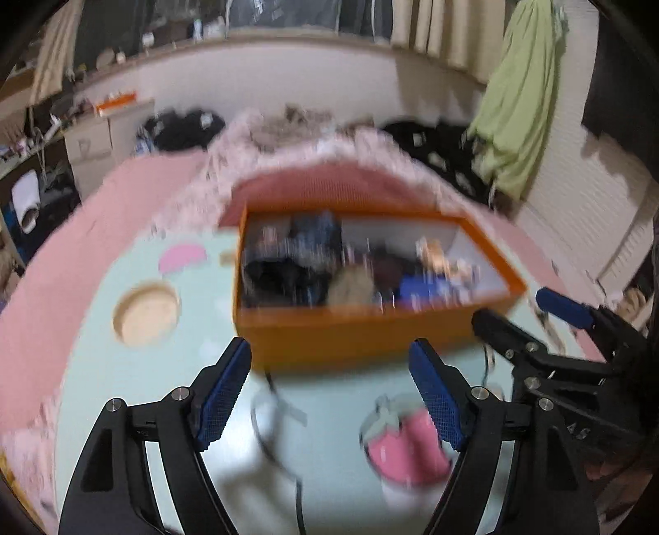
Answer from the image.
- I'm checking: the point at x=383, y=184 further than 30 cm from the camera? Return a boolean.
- true
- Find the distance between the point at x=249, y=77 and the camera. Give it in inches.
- 36.0 in
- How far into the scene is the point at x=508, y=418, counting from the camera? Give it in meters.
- 0.054 m
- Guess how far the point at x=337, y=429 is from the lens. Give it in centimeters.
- 14.3 cm
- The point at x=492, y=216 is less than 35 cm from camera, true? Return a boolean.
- false
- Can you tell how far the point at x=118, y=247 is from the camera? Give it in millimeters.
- 443 mm
